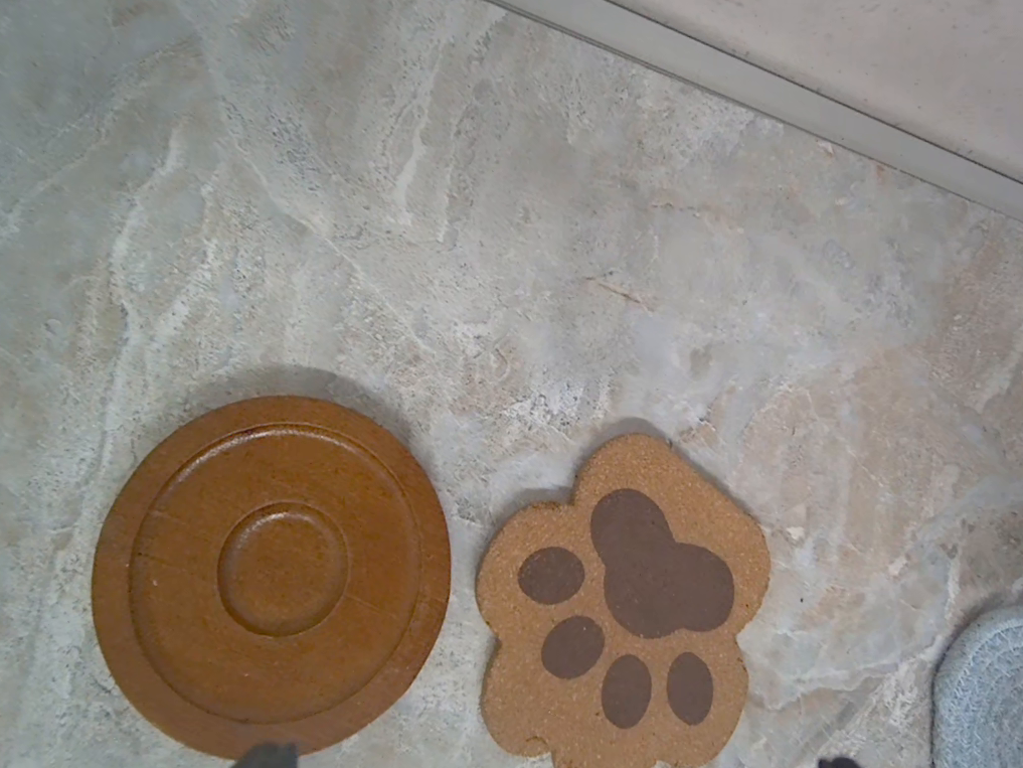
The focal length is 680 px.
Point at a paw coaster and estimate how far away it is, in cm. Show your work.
Pixel: (623, 617)
Opposite edges: (511, 752), (731, 501)
Span in pixels = sqrt((731 - 511)**2 + (752 - 501)**2) = 334 px
Actual span ~ 12.1 cm
Distance from the camera = focal length * actual span / span in pixels = 680 * 12.1 / 334 = 24.6 cm
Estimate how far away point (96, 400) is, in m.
0.221
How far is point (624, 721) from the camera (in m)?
0.254
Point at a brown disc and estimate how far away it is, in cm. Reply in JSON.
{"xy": [272, 574], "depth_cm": 22.5}
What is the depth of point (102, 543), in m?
0.208
